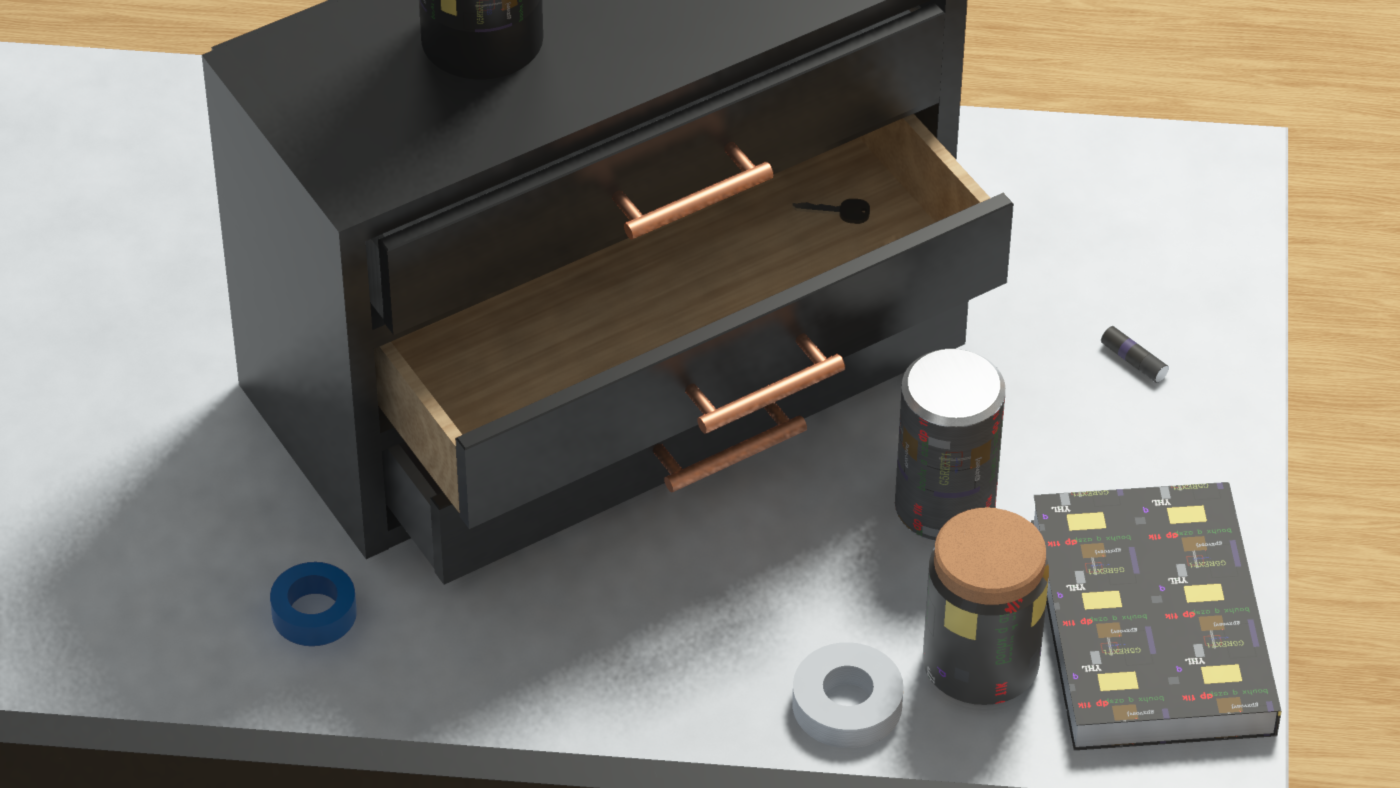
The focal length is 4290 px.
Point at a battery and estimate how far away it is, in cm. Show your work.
Pixel: (1134, 354)
Edge pixels: (1104, 331), (1164, 376)
Size in pixels = sqrt((1164 - 1104)**2 + (376 - 331)**2) = 75 px
Actual size ~ 5.3 cm
Distance from the camera = focal length * actual size / size in pixels = 4290 * 5.3 / 75 = 303.2 cm
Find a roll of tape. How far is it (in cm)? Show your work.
Pixel: (309, 584)
Edge pixels: (271, 604), (355, 604)
Size in pixels = 355 - 271 = 84 px
Actual size ~ 5.3 cm
Distance from the camera = focal length * actual size / size in pixels = 4290 * 5.3 / 84 = 270.7 cm
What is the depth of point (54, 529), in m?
2.790
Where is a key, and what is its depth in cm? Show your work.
Pixel: (845, 210)
Edge pixels: (796, 211), (869, 211)
Size in pixels = 869 - 796 = 73 px
Actual size ~ 4.8 cm
Distance from the camera = focal length * actual size / size in pixels = 4290 * 4.8 / 73 = 282.1 cm
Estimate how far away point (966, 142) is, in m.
3.032
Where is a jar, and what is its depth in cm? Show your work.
Pixel: (985, 606)
Edge pixels: (979, 704), (993, 508)
Size in pixels = sqrt((993 - 979)**2 + (704 - 508)**2) = 196 px
Actual size ~ 12.8 cm
Distance from the camera = focal length * actual size / size in pixels = 4290 * 12.8 / 196 = 280.2 cm
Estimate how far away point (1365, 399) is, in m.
4.010
